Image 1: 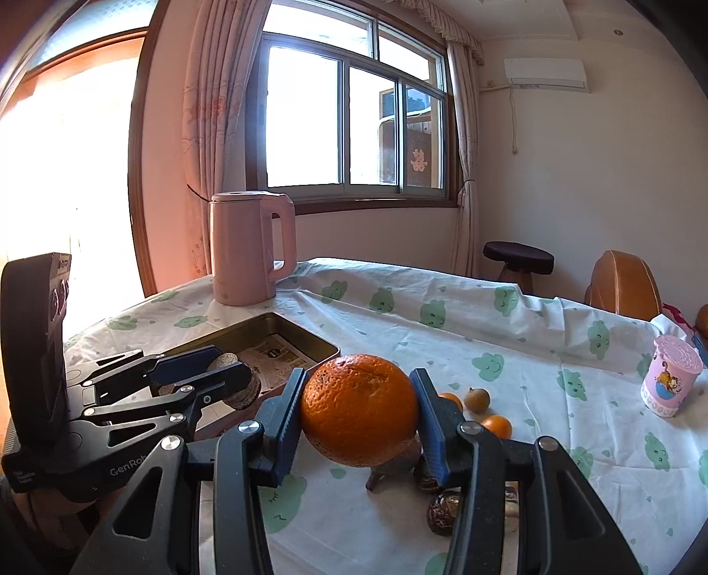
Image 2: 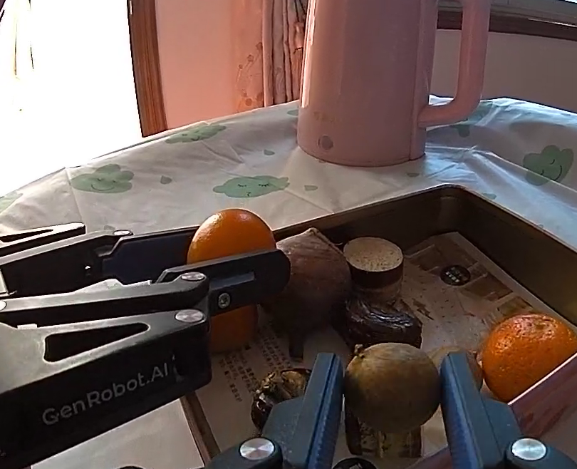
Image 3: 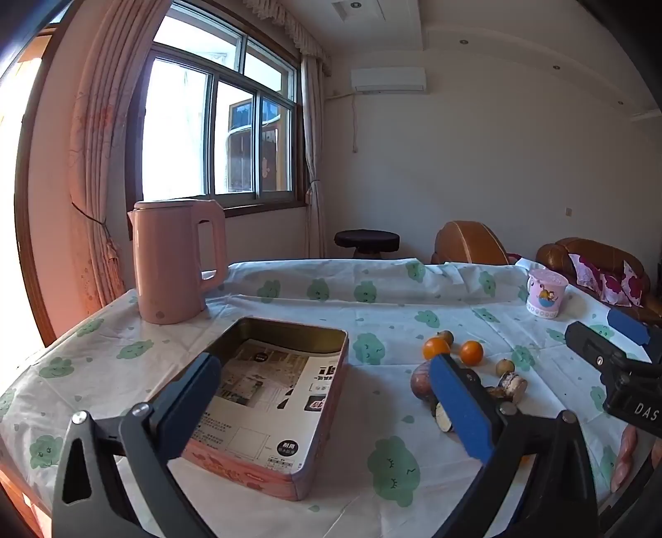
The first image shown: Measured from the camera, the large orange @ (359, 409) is 8 centimetres away.
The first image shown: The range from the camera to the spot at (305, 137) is 127 centimetres.
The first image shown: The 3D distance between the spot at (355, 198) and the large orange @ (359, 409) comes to 159 centimetres.
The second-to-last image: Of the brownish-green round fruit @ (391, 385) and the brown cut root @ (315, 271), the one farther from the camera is the brown cut root.
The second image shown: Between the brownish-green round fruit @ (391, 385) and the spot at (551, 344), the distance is 9 centimetres.
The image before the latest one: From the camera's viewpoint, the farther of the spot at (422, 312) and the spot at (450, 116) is the spot at (450, 116).
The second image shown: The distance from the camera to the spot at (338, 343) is 22 centimetres.
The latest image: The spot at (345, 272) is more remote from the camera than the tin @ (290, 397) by 26 centimetres.
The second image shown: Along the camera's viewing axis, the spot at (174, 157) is 43 centimetres out.
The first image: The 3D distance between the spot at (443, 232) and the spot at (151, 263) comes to 209 centimetres.
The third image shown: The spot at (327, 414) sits 20 centimetres from the camera.
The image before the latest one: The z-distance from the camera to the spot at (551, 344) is 15 centimetres.
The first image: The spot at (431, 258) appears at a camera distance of 215 centimetres.
